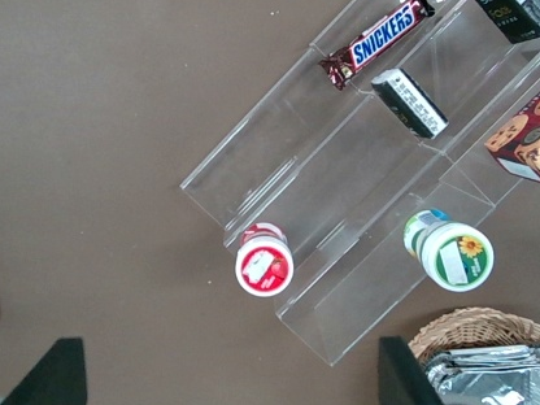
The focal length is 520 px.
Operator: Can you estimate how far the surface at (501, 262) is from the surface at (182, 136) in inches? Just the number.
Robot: 16.0
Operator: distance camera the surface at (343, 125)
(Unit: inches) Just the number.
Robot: 23.3
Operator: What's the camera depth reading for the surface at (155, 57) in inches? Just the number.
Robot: 22.9
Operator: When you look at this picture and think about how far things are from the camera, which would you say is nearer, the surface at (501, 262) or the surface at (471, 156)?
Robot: surface at (471, 156)
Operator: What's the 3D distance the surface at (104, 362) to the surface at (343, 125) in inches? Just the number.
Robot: 16.2
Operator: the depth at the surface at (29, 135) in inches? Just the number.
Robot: 23.5
